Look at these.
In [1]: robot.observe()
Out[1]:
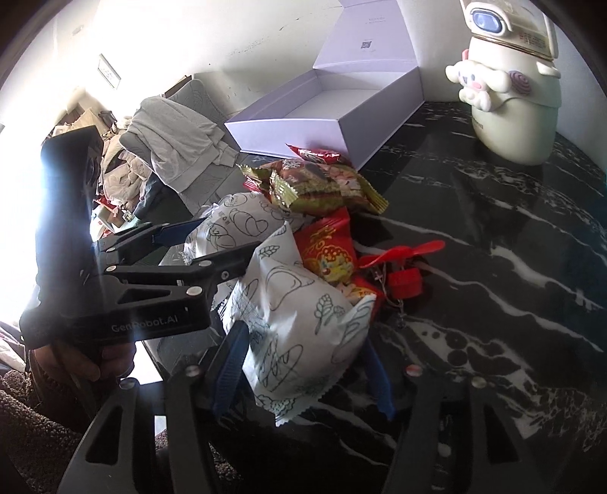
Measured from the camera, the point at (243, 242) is 0.162 metres away.
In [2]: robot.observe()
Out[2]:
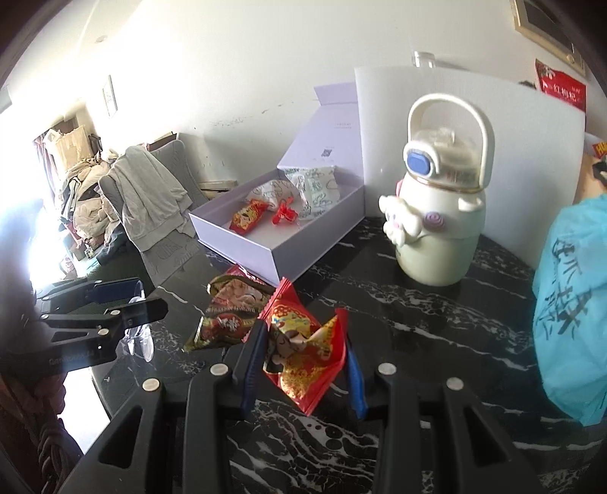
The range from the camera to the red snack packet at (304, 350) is 0.103 metres.
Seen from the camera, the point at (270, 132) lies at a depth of 0.717 metres.
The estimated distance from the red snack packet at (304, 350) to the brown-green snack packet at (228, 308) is 0.128 metres.
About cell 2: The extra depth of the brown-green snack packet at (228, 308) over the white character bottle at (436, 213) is 0.040 metres.
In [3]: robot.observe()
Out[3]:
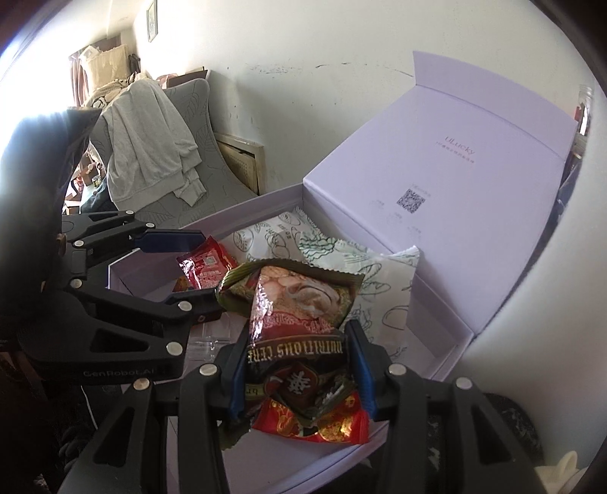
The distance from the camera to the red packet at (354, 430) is 0.112 metres.
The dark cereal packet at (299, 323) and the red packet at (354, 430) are 0.084 metres apart.
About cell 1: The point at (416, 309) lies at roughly 0.126 metres from the camera.
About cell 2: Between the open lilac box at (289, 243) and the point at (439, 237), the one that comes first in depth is the point at (439, 237).
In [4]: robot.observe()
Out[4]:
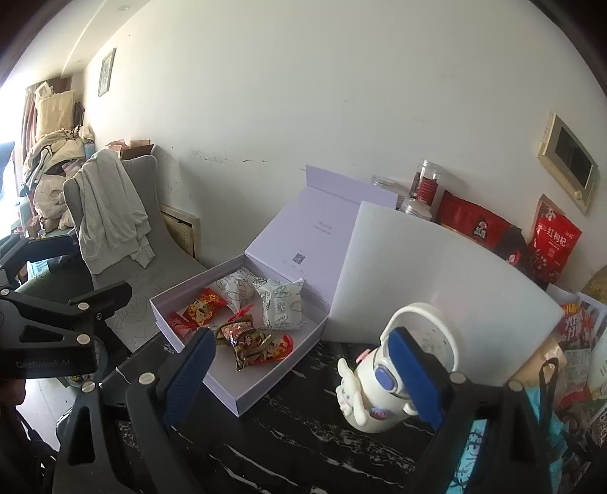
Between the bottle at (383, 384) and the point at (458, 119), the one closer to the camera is the bottle at (383, 384).
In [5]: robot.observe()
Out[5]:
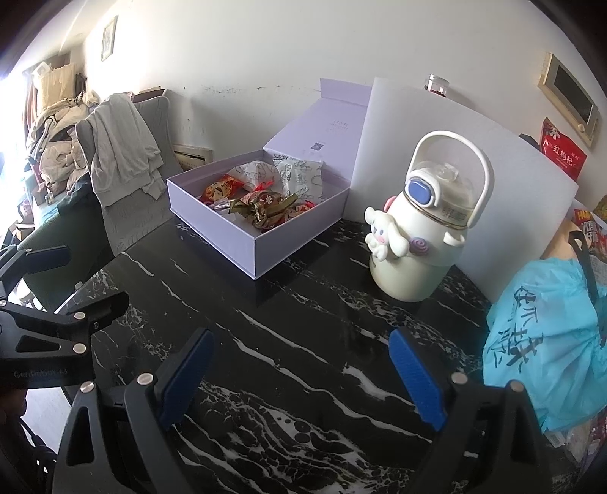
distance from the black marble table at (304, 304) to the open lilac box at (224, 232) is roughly 0.125 metres
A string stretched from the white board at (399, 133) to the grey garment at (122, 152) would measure 0.881 metres.
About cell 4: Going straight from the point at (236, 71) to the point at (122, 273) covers 0.816 metres.
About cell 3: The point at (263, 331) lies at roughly 0.089 metres from the camera.
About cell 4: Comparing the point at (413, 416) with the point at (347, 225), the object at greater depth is the point at (347, 225).
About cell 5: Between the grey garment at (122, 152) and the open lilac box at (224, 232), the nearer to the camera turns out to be the open lilac box.
